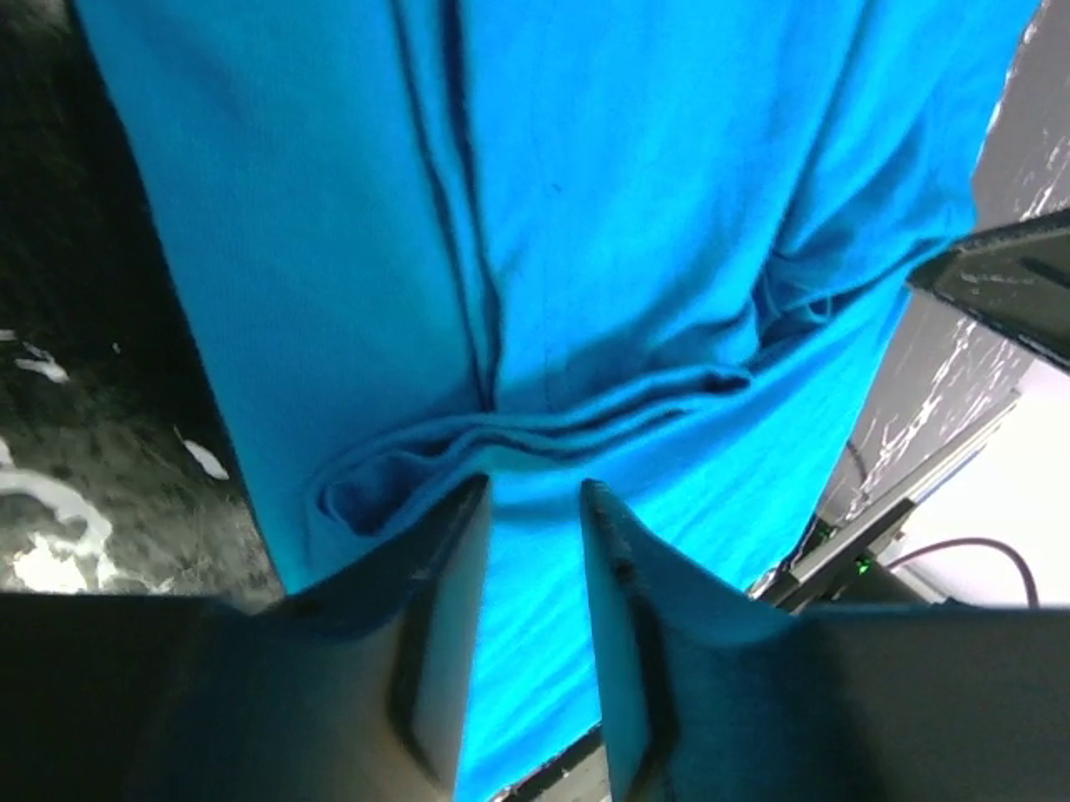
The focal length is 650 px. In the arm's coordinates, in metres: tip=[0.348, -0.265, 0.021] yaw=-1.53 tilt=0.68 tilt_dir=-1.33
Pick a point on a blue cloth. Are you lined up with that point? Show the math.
Blue cloth: pixel (544, 243)
Going straight down, the gripper lands at: (519, 481)
Offset right in the image ≈ 0.009 m
Offset up in the image ≈ 0.056 m
Image right, in the arm's axes = (cos(yaw), sin(yaw)) = (cos(-1.53), sin(-1.53)) = (0.041, -0.999)
Image up, in the arm's axes = (-sin(yaw), cos(yaw)) = (0.999, 0.041)
Move = offset right · image right + offset up · image up = 0.009 · (0.041, -0.999) + 0.056 · (0.999, 0.041) = (0.056, -0.007) m
Goal = tip + move = (0.348, -0.265) + (0.056, -0.007) = (0.404, -0.272) m
Distance to move = √(0.056² + (-0.007)²) = 0.056 m
Lined up (within 0.02 m)? 0.056 ≥ 0.02, so no
